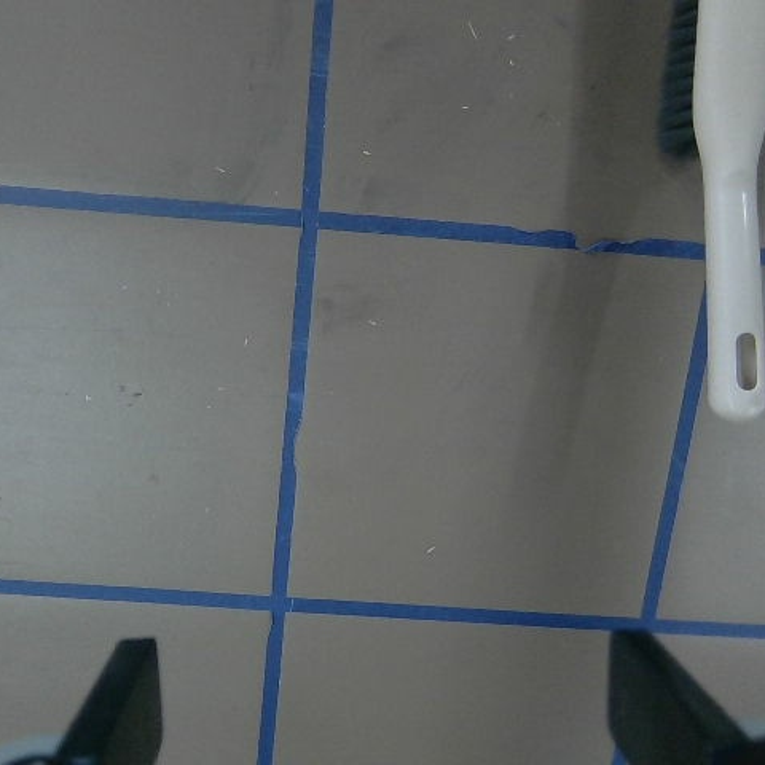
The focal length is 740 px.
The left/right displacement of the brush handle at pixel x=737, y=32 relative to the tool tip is 18.4 cm right.
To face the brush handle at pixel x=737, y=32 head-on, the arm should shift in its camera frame up.
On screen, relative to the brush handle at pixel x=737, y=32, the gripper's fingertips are lower.
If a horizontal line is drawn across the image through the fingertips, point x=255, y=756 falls below it.
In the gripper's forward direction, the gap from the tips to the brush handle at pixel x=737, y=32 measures 21.7 cm.
